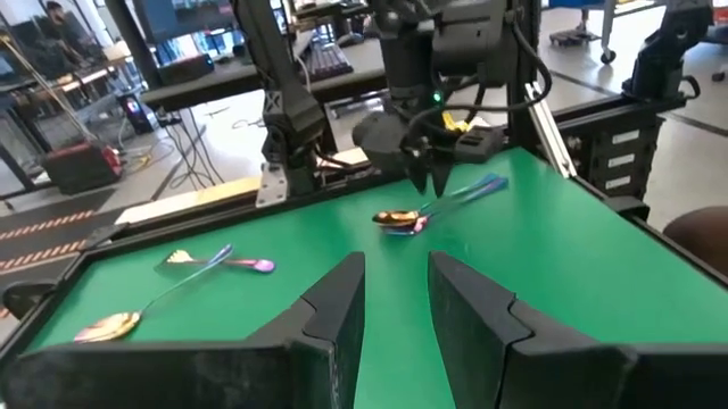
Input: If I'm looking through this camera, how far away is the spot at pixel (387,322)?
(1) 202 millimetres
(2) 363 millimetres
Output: (2) 363 millimetres
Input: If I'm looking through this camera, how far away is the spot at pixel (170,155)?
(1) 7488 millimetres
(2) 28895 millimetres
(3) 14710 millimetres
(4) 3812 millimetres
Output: (4) 3812 millimetres
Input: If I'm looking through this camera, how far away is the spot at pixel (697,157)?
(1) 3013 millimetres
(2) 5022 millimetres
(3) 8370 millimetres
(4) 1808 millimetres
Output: (4) 1808 millimetres
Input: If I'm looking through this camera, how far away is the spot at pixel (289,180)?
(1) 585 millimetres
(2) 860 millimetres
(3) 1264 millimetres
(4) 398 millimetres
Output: (1) 585 millimetres
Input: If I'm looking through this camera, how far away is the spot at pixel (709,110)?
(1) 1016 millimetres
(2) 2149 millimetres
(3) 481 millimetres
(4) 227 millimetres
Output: (2) 2149 millimetres
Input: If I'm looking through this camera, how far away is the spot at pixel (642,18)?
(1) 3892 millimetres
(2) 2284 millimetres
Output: (1) 3892 millimetres
